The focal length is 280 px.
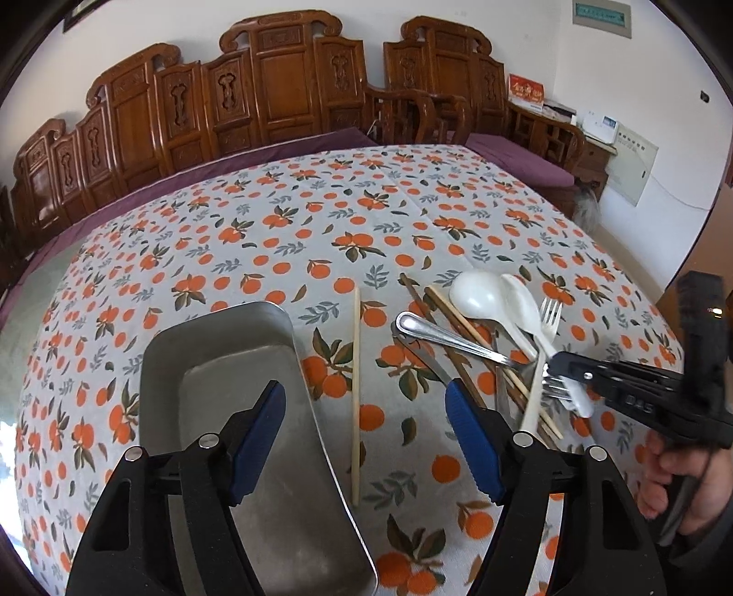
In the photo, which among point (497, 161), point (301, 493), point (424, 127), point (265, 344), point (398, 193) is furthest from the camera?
point (497, 161)

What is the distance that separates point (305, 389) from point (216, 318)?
0.286ft

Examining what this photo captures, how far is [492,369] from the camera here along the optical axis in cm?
22.0

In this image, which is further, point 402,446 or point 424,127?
point 424,127

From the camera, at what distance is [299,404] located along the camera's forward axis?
200mm

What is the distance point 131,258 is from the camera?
0.332m

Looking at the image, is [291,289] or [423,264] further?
[423,264]

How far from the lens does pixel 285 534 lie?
137 millimetres

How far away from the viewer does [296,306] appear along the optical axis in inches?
10.45

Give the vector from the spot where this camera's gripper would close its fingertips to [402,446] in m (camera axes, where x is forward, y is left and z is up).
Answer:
(0.052, -0.026, -0.061)

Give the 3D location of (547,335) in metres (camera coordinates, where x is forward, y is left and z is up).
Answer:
(0.228, -0.173, -0.023)

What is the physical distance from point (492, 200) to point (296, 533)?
0.512 metres

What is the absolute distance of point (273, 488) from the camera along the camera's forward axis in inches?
6.20

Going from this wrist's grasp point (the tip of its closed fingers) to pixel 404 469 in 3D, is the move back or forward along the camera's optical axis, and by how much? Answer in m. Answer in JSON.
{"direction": "forward", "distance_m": 0.041}

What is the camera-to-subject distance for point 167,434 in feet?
0.532

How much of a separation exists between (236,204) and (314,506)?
0.439 meters

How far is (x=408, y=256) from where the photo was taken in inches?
12.33

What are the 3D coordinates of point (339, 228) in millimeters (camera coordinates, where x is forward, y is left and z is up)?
(351, 35, 108)

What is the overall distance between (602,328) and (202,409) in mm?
422

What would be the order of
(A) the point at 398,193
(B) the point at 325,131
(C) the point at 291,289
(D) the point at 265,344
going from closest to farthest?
1. (D) the point at 265,344
2. (C) the point at 291,289
3. (A) the point at 398,193
4. (B) the point at 325,131

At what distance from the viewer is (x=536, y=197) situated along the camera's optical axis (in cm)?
45.0

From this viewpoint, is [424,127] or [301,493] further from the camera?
[424,127]

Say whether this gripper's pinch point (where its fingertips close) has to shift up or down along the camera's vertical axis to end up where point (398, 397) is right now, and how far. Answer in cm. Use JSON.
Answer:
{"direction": "down", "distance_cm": 3.1}

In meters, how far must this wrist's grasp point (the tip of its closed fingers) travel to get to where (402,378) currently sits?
0.094

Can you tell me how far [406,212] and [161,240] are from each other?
0.389m

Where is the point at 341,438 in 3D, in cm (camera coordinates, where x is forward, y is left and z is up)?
(18.6, 1.8, -9.0)

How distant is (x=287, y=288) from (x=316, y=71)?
1159mm
